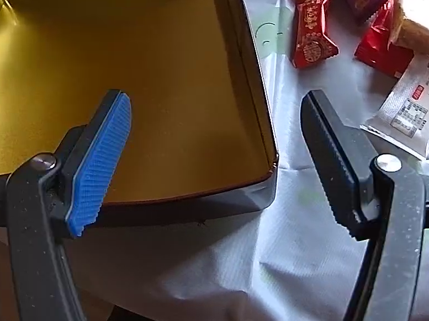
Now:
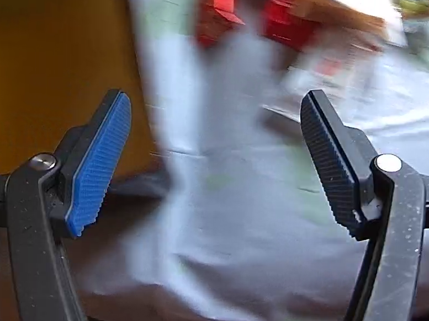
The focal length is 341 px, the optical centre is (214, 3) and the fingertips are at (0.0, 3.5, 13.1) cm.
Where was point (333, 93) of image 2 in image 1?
[420, 116]
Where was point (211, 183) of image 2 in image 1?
[303, 197]
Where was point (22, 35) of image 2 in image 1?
[115, 43]
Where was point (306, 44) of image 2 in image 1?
[397, 70]
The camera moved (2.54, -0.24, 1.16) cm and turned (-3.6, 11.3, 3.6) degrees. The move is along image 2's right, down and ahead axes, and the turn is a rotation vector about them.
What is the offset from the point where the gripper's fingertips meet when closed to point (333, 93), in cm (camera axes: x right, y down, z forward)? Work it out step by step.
Match in image 1: (420, 116)
Lens distortion: too large to triangulate
Depth ≈ 21.4 cm
Right of the camera ≈ 8.0 cm
Down from the camera ≈ 6.0 cm
From the fingertips = (right, down, depth) − fingertips = (8.0, 6.0, 21.4) − (0.0, 3.5, 13.1) = (8.0, 2.5, 8.3) cm
Between the fingers? no
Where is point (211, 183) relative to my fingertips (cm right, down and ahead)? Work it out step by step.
Match in image 1: (303, 197)
Lens distortion: too large to triangulate
Depth ≈ 17.4 cm
Right of the camera ≈ -0.2 cm
Down from the camera ≈ 10.2 cm
From the fingertips = (right, down, depth) − fingertips = (-0.2, 10.2, 17.4) − (0.0, 3.5, 13.1) = (-0.2, 6.7, 4.3) cm
Between the fingers? no
